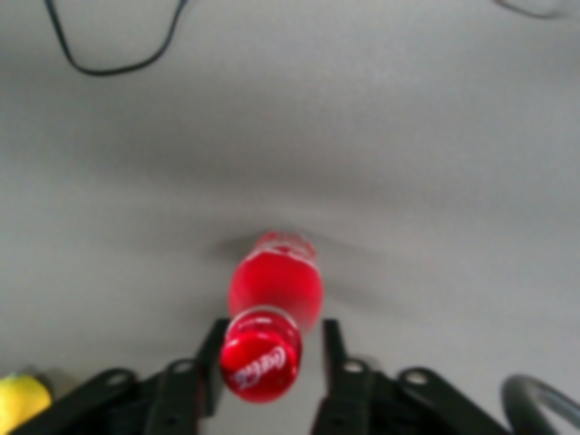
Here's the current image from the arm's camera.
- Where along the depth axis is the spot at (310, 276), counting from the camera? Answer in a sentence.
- The spot at (310, 276) sits about 18 centimetres away.
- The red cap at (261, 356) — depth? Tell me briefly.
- 11 centimetres, roughly.
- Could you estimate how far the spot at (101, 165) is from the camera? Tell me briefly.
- Somewhere near 29 centimetres.
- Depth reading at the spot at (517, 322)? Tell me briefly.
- Approximately 30 centimetres.
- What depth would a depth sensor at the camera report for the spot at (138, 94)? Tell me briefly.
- Around 28 centimetres.
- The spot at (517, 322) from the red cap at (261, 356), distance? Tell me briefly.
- ~28 centimetres
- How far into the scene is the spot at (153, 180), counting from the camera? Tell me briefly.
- Roughly 29 centimetres from the viewpoint.
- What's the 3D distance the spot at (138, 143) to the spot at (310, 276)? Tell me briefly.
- Straight line: 20 centimetres.
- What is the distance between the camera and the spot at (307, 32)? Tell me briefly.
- Roughly 28 centimetres from the viewpoint.
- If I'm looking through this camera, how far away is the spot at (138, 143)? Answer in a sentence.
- Its depth is about 29 centimetres.
